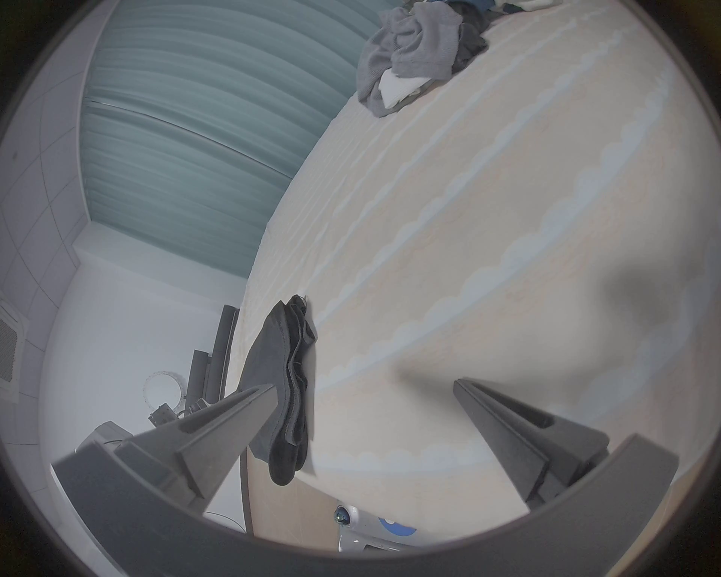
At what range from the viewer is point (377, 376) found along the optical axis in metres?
0.133

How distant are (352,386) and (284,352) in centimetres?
10.3

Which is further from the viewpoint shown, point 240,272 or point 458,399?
point 240,272

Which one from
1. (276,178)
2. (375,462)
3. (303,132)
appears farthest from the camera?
(276,178)

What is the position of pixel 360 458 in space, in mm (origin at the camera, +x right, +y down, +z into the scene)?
(0, 127, 117)

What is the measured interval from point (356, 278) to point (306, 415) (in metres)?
0.158

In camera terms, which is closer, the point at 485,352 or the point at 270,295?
the point at 485,352

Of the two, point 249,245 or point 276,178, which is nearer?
point 276,178

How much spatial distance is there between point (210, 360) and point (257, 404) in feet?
8.218

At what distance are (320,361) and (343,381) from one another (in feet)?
0.152

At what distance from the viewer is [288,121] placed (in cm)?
109.6

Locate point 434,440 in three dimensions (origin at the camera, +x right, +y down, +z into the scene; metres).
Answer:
(0.040, 0.082, 0.086)

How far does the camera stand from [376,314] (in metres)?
0.155

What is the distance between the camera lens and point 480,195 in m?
0.108

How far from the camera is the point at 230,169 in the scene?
130.8 cm

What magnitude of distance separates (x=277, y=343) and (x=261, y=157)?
1700 millimetres

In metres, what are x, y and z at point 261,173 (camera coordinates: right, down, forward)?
(-0.846, -0.980, 1.400)

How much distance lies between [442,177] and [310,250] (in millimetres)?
247

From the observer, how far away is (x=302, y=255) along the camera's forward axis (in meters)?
0.360

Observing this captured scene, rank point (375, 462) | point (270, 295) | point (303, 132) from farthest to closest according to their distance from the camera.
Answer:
point (303, 132) > point (270, 295) > point (375, 462)

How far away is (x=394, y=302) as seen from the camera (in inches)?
5.66

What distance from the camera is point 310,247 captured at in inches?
13.25

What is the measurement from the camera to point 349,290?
19.7 centimetres
